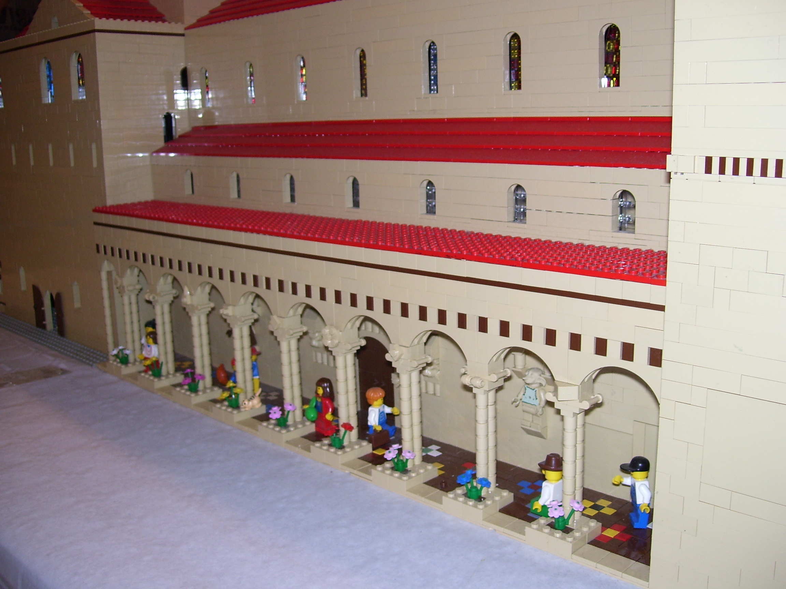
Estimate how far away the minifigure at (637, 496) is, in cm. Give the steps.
Endpoints: (634, 456), (638, 529)
True size ≈ 4.3 cm
Apparent size = √((638 - 634)² + (529 - 456)²) = 73 px
Focal length ≈ 820 px
Depth = focal length · true size / apparent size = 820 · 4.3 / 73 = 48.3 cm
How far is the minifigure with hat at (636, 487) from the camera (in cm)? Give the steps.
Endpoints: (634, 456), (638, 529)
True size ≈ 4.3 cm
Apparent size = √((638 - 634)² + (529 - 456)²) = 73 px
Depth = focal length · true size / apparent size = 820 · 4.3 / 73 = 48.3 cm
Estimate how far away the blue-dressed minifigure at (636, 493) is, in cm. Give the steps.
Endpoints: (635, 455), (639, 529)
True size ≈ 4.3 cm
Apparent size = √((639 - 635)² + (529 - 455)²) = 74 px
Depth = focal length · true size / apparent size = 820 · 4.3 / 74 = 47.6 cm
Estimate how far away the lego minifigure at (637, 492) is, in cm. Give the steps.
Endpoints: (633, 456), (638, 529)
True size ≈ 4.3 cm
Apparent size = √((638 - 633)² + (529 - 456)²) = 73 px
Depth = focal length · true size / apparent size = 820 · 4.3 / 73 = 48.3 cm
